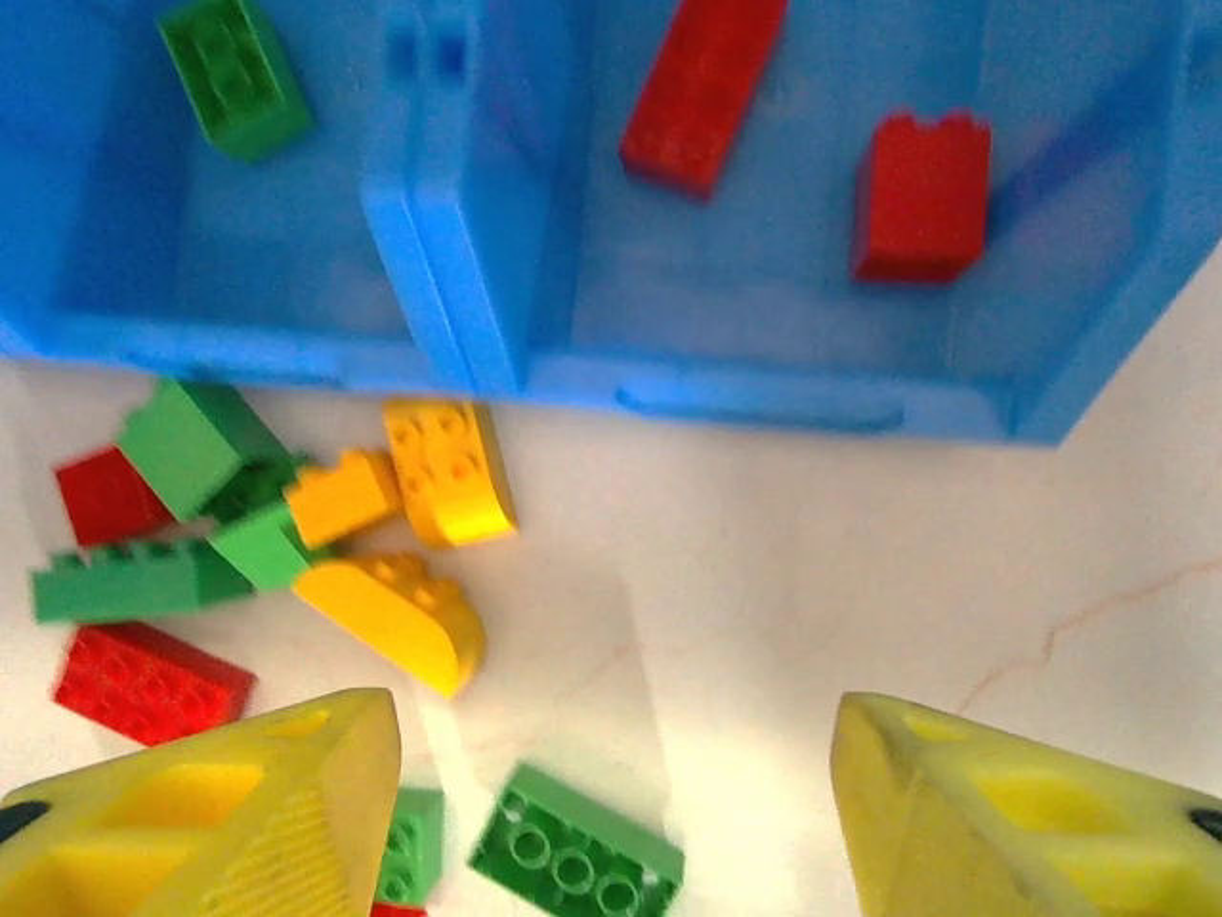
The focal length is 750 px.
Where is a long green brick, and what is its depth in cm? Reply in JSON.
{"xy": [142, 581], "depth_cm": 25.0}
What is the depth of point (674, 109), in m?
0.235
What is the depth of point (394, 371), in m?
0.213
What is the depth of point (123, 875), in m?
0.059
